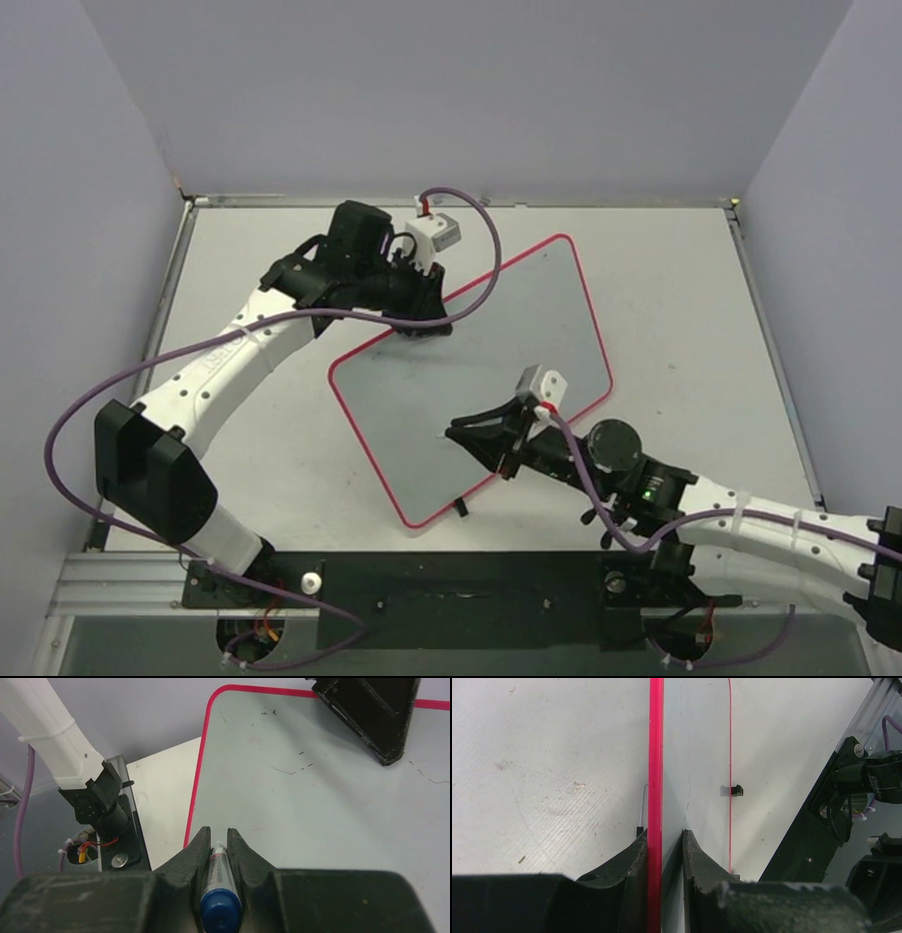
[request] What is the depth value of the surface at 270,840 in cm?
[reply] Depth: 23.2 cm.
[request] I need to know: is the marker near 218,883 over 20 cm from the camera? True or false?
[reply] False
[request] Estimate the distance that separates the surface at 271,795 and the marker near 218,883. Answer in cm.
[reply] Straight line: 15.8 cm.
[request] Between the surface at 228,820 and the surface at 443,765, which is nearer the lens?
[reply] The surface at 443,765 is closer.
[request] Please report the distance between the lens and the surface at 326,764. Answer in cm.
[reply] Close to 19.9 cm.
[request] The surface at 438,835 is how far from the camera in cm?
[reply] It's 17.0 cm away.
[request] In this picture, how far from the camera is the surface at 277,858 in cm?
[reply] Roughly 23.0 cm.
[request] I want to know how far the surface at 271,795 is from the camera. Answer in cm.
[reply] About 22.5 cm from the camera.
